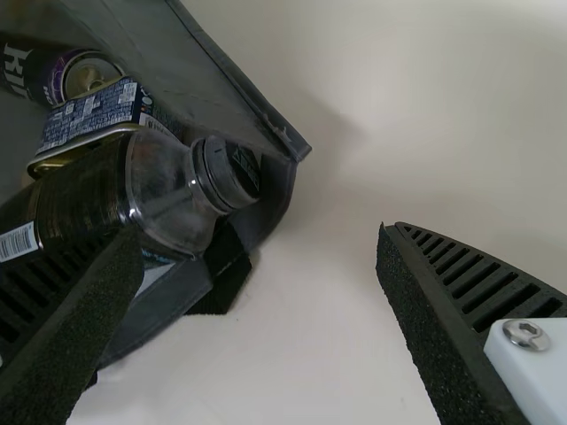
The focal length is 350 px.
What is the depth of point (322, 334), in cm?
17.1
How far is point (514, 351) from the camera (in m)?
0.06
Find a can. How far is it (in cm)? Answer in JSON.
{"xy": [44, 73], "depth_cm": 24.8}
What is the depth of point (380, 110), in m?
0.20
